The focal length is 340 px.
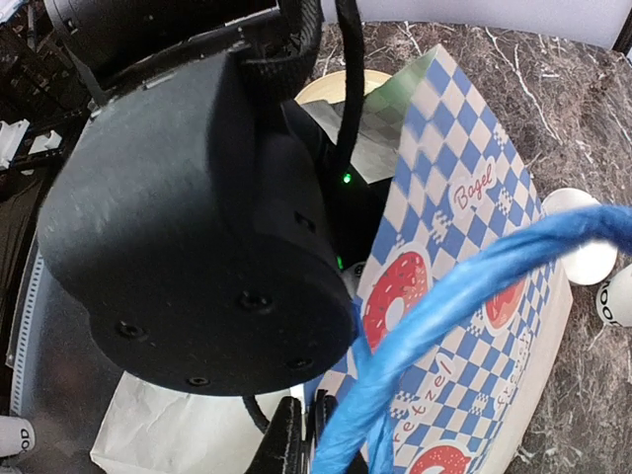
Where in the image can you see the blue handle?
(464, 295)

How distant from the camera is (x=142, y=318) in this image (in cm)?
5.5

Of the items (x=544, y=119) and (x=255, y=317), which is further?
(x=544, y=119)

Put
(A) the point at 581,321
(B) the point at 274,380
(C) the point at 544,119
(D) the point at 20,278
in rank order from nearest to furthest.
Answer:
1. (B) the point at 274,380
2. (A) the point at 581,321
3. (C) the point at 544,119
4. (D) the point at 20,278

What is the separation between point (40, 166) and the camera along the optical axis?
2.057 feet

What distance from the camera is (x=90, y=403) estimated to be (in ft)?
1.31

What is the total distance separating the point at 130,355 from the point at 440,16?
74.9 centimetres

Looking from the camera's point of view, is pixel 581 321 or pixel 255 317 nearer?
pixel 255 317

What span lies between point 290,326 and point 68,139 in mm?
826

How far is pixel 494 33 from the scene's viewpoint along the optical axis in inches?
19.66

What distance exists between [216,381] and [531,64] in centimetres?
66.8

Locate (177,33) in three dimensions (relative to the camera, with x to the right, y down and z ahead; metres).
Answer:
(-0.036, -0.057, 0.078)

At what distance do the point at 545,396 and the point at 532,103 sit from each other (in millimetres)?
432

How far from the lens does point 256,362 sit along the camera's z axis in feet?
0.23

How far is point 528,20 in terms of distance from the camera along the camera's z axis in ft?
1.65

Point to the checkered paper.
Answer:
(474,188)

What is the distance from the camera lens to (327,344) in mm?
66

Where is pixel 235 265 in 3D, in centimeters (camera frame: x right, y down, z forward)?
(-1.0, 0.4, 4.8)

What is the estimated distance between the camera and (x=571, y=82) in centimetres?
43.1
